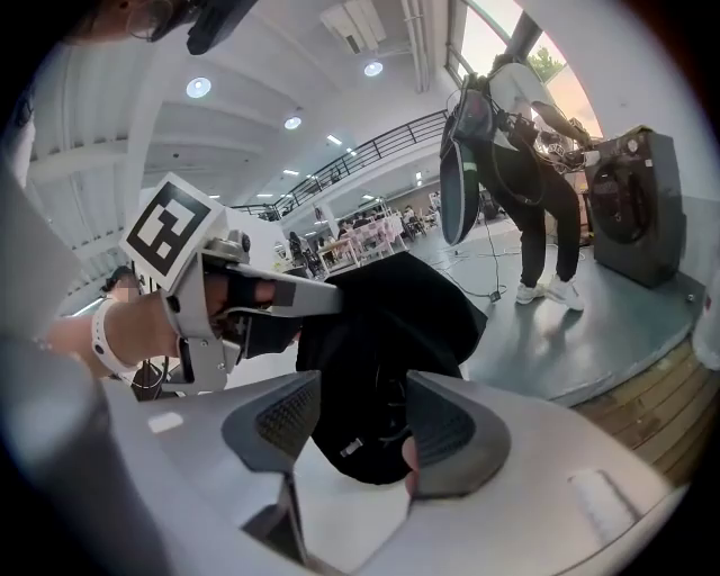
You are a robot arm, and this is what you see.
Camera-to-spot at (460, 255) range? 1.96 m
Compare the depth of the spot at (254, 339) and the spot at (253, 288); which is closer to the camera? the spot at (253, 288)
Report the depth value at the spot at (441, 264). 1.93 m
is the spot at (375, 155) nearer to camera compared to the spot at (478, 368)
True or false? false
